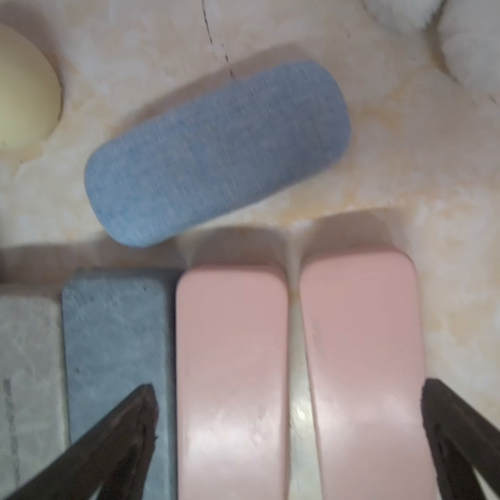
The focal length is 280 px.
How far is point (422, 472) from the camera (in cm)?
17.2
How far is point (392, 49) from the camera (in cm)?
18.8
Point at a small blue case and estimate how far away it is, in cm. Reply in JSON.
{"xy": [210, 157], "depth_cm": 16.3}
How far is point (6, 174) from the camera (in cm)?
20.5
